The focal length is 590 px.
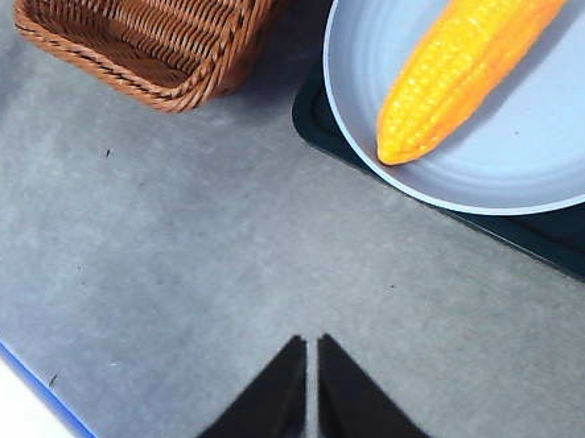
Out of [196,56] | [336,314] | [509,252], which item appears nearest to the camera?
[509,252]

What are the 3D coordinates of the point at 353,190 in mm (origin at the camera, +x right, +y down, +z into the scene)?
(35, -16, 337)

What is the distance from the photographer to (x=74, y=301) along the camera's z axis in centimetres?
40.1

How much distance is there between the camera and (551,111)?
11.64 inches

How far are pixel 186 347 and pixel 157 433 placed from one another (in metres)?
0.050

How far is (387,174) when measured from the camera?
301 millimetres

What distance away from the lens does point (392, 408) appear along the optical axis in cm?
8.9

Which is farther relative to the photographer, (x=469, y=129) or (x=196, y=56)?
(x=196, y=56)

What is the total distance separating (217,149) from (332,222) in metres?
0.097

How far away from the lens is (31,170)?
1.479ft

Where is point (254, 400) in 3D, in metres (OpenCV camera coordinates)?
(-0.006, 0.028, 0.092)

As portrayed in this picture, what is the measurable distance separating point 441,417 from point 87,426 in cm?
21.6

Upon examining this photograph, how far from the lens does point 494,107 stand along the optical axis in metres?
0.309

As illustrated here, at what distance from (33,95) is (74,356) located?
8.33 inches

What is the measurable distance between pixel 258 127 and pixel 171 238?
0.090 meters

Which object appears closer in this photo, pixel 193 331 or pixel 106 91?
pixel 193 331

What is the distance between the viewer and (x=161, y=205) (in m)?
0.391

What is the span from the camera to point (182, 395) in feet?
1.145

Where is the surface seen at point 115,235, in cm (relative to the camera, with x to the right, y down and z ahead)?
(-11.8, 1.1, 40.1)

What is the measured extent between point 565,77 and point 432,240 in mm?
106

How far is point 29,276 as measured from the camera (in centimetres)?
42.4

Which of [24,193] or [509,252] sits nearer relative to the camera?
[509,252]

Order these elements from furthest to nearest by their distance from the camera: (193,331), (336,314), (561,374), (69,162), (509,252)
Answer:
1. (69,162)
2. (193,331)
3. (336,314)
4. (509,252)
5. (561,374)
